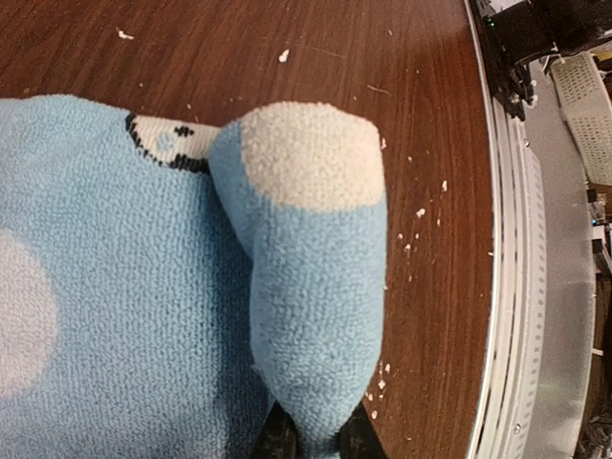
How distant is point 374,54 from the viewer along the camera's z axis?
0.523 ft

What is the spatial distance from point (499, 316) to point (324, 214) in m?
0.201

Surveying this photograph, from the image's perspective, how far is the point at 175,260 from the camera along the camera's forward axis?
7.9 centimetres

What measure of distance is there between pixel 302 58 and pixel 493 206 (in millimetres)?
174

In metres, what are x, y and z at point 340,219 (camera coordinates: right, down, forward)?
(0.006, -0.004, 0.071)

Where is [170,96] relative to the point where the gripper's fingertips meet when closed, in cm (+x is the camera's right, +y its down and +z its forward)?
(-5.1, -10.3, 0.4)

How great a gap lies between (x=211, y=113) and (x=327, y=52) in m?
0.072

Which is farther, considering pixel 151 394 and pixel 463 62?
pixel 463 62

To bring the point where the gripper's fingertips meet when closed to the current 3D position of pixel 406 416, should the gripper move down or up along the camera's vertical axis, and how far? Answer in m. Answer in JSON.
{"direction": "down", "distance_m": 0.037}

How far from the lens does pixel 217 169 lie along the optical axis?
7.8cm

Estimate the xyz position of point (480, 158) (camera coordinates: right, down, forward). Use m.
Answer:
(0.124, -0.061, 0.214)

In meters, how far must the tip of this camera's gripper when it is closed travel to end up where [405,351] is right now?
0.068

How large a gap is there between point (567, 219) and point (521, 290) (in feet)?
0.793

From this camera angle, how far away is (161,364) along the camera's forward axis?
7.4 cm

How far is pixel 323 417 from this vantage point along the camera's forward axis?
0.070 m

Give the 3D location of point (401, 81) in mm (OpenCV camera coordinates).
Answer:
(51, -93, 169)

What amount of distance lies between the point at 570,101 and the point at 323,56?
60.3 centimetres

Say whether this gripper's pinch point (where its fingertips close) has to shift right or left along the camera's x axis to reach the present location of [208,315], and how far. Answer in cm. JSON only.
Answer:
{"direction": "left", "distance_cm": 3.0}

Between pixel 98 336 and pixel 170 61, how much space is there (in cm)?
9.4

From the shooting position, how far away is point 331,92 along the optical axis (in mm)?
137

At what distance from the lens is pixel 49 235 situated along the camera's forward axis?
63mm

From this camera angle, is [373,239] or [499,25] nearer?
[373,239]

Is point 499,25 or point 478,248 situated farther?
point 499,25

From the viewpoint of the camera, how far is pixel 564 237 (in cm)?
34.3

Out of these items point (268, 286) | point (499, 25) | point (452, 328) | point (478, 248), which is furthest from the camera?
point (499, 25)

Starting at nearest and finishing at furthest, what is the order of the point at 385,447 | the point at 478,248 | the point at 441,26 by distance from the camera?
the point at 385,447 → the point at 478,248 → the point at 441,26

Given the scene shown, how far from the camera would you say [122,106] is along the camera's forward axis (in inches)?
3.43
